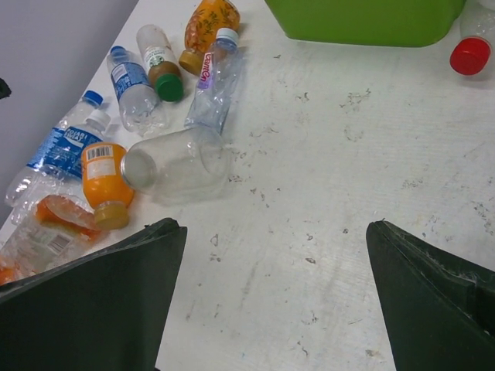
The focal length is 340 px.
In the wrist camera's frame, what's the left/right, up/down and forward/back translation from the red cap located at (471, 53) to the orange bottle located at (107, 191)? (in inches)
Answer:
15.8 left, 5.0 down, 5.4 forward
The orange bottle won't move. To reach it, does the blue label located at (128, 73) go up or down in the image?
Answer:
down
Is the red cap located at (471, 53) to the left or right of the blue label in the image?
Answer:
right
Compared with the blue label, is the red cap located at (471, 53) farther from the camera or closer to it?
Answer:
closer
